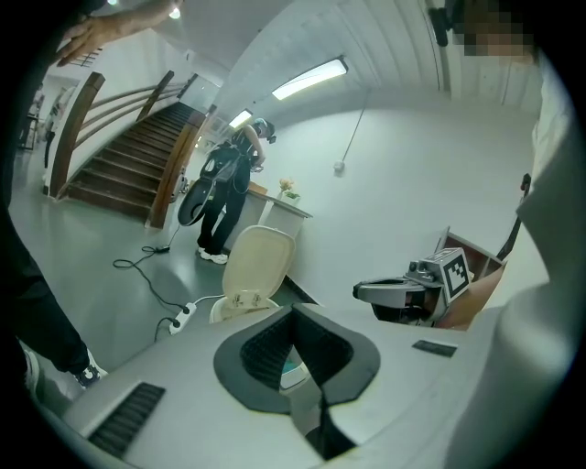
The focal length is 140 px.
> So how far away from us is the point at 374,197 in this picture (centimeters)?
106.0 cm
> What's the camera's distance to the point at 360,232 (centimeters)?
109.9 cm
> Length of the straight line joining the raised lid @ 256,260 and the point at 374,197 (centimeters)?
111.0 cm
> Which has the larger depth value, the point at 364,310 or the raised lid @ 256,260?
the point at 364,310
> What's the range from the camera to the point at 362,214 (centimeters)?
111.4 cm
